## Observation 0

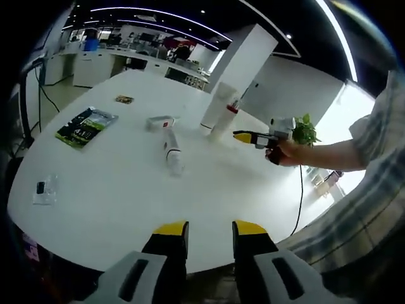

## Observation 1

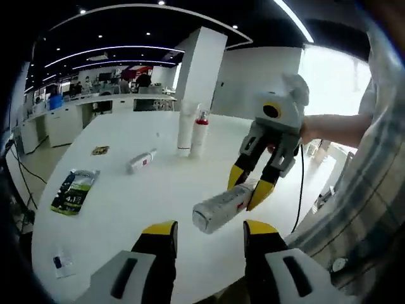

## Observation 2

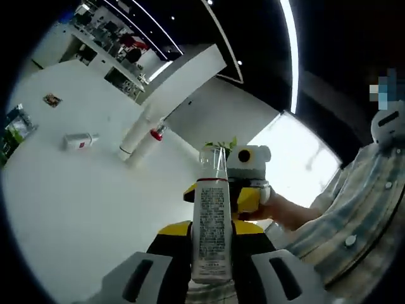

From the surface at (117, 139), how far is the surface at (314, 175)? 107.0 in.
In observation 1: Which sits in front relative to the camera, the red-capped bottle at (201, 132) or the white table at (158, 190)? The white table.
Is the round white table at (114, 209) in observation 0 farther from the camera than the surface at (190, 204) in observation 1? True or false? False.
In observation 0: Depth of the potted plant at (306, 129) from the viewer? 32.1 in.
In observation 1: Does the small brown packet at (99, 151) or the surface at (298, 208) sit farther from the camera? The small brown packet at (99, 151).
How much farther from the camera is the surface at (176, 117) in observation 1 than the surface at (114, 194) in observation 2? 27.2 in.
